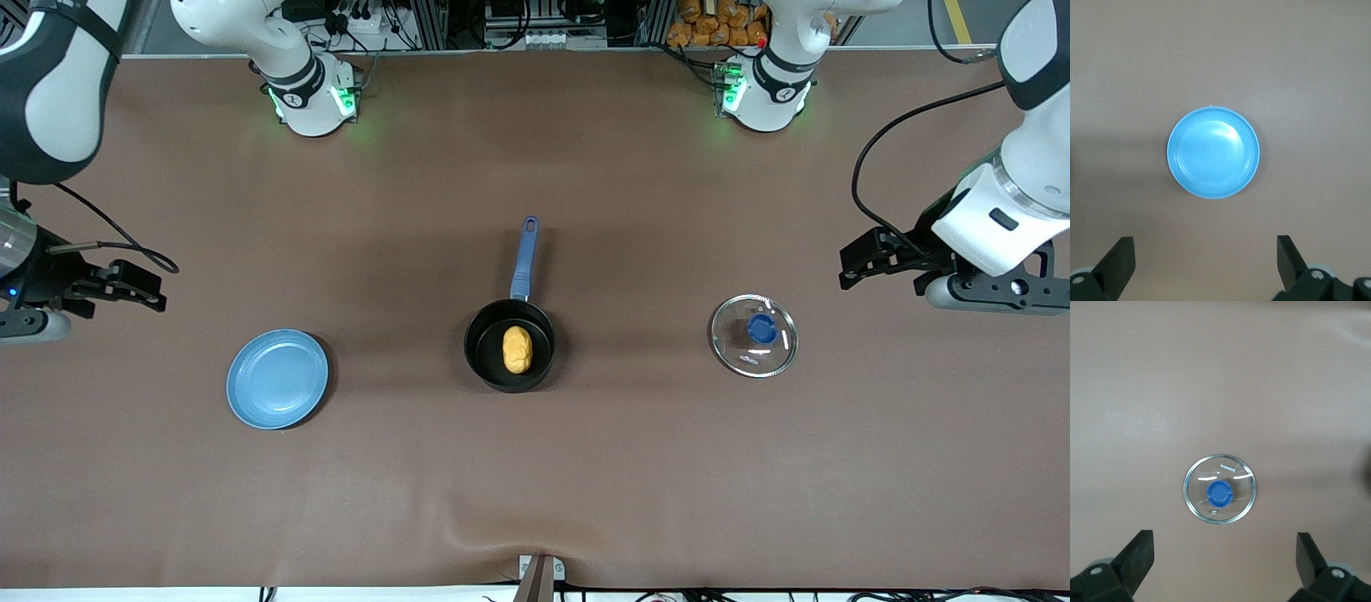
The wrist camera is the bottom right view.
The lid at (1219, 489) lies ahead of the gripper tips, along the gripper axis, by 37 cm.
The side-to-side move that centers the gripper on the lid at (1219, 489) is 4 cm left.
